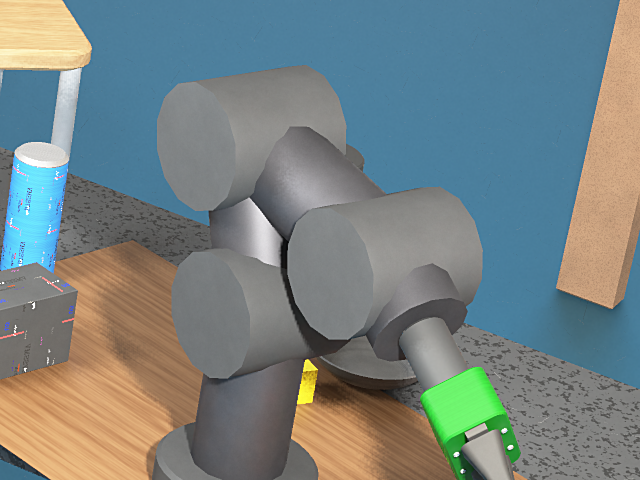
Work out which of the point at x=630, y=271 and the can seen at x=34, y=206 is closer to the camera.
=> The can seen at x=34, y=206
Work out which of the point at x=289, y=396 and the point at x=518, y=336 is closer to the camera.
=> The point at x=289, y=396
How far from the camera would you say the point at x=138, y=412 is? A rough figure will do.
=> 8 feet
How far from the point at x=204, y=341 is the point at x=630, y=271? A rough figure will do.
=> 7 feet
